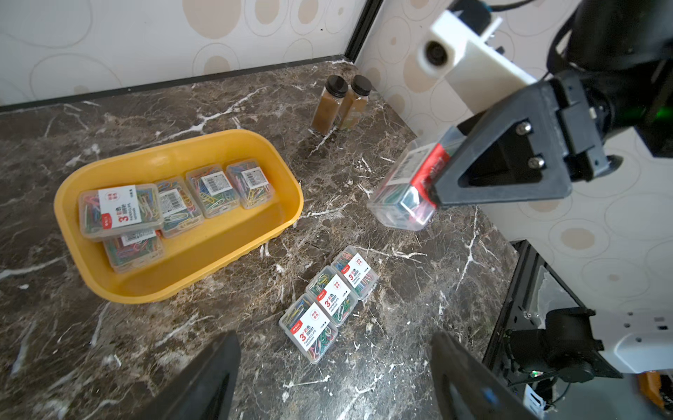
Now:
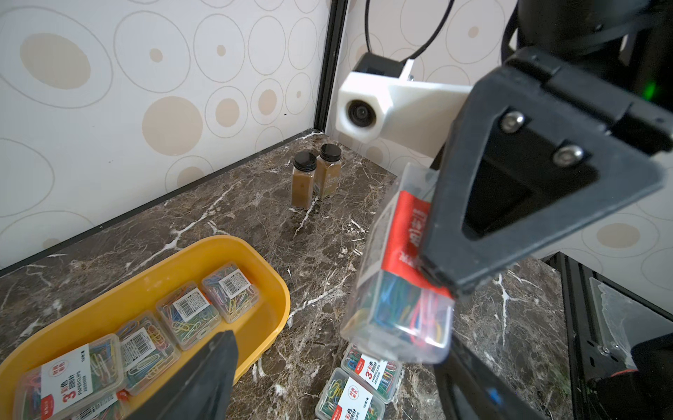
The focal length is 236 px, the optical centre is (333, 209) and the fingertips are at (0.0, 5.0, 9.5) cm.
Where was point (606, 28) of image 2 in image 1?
[637, 53]
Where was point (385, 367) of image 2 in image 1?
[364, 276]
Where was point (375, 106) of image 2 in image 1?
[450, 53]
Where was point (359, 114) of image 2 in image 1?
[435, 53]
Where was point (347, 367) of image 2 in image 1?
[335, 268]
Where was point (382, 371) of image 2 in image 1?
[361, 278]
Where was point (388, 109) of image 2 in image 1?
[459, 59]
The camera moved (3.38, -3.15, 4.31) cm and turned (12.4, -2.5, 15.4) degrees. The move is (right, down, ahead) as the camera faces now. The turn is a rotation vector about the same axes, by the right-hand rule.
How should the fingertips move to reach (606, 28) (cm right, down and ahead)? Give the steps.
Same point in image 1: (637, 53)
Lens distortion: small, but non-square pixels can throw off triangulation
Depth by eye: about 9.9 cm
Right of the camera: about 11.5 cm
Down from the camera: about -7.2 cm
From the fingertips = (right, down, depth) - fingertips = (11.5, -7.2, 9.9) - (0.0, 5.0, 9.5) = (11.5, -12.2, 0.4) cm
Between the fingers? no
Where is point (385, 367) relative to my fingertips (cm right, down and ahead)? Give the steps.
Same point in image 1: (364, 276)
Lens distortion: small, but non-square pixels can throw off triangulation
Depth by eye: about 30.1 cm
Right of the camera: about 6.6 cm
Down from the camera: about 18.9 cm
From the fingertips = (right, down, depth) - fingertips = (6.6, 18.9, 30.1) - (0.0, 5.0, 9.5) = (6.6, 13.9, 20.6) cm
Between the fingers? no
